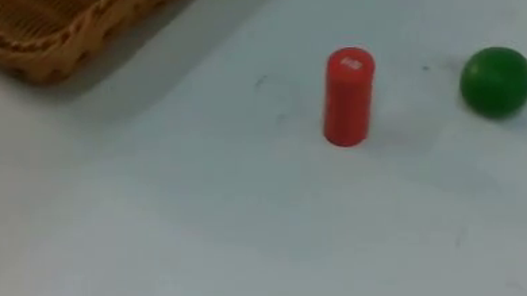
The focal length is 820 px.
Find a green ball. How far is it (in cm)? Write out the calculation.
Pixel: (497, 79)
Endpoints: (497, 47), (497, 118)
Size in pixels = 118 - 47 = 71 px
Real size: about 4.3 cm
Distance from the camera = focal length * real size / size in pixels = 820 * 4.3 / 71 = 49.7 cm
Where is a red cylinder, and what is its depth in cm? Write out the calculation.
Pixel: (350, 65)
Endpoints: (326, 94), (370, 99)
Size in pixels = sqrt((370 - 326)^2 + (99 - 94)^2) = 44 px
Real size: about 2.6 cm
Distance from the camera = focal length * real size / size in pixels = 820 * 2.6 / 44 = 48.5 cm
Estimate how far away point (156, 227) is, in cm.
47.5
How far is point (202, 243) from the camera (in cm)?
46.6
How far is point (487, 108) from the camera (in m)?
0.507
